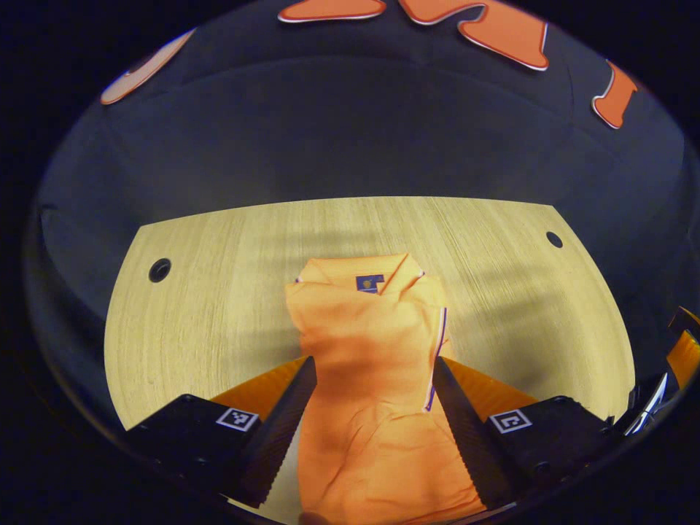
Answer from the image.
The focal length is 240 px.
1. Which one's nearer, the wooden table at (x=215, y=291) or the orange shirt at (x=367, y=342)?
The orange shirt.
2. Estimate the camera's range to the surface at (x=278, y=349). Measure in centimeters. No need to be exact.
~28 cm.
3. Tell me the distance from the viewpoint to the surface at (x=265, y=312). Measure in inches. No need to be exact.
~12 in.
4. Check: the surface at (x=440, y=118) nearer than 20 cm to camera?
No.
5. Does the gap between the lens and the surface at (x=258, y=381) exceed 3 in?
Yes.
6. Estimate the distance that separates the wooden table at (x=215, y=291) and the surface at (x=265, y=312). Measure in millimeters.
~103 mm.
